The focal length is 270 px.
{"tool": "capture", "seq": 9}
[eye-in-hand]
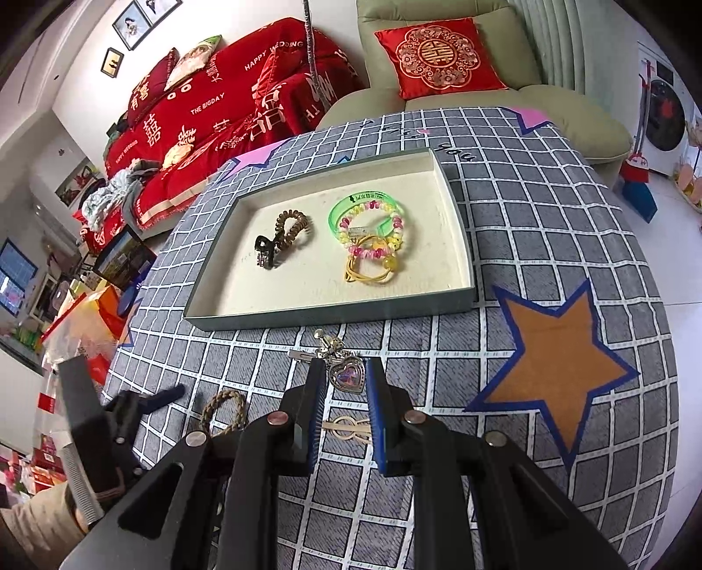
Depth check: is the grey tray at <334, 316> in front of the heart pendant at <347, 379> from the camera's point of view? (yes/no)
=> no
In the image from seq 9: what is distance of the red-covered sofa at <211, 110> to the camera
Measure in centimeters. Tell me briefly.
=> Roughly 126.1 cm.
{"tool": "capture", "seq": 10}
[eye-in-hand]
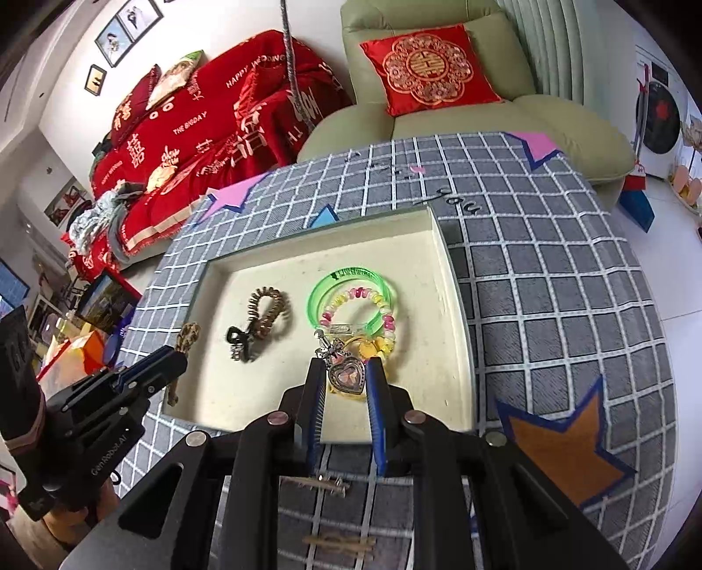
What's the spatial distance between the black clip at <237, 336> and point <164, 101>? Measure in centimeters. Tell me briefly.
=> Around 188.7 cm, point to point.
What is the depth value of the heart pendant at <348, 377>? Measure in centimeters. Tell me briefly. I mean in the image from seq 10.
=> 13.1 cm from the camera.
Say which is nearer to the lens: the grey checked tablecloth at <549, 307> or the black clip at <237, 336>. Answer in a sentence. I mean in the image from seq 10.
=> The closer one is the grey checked tablecloth.
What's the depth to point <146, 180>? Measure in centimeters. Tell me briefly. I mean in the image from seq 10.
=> Around 148.6 cm.
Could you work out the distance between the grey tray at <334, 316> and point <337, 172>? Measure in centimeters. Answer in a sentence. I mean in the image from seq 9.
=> The distance is about 20.9 cm.
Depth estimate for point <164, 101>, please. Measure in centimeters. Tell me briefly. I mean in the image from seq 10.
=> Depth: 109.2 cm.
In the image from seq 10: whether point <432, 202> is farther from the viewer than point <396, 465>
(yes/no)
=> yes
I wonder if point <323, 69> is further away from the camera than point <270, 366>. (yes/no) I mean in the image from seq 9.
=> yes
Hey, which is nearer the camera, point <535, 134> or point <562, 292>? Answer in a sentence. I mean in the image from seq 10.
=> That's point <562, 292>.
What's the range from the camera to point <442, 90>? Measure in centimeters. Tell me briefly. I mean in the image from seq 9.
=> About 68.6 cm from the camera.
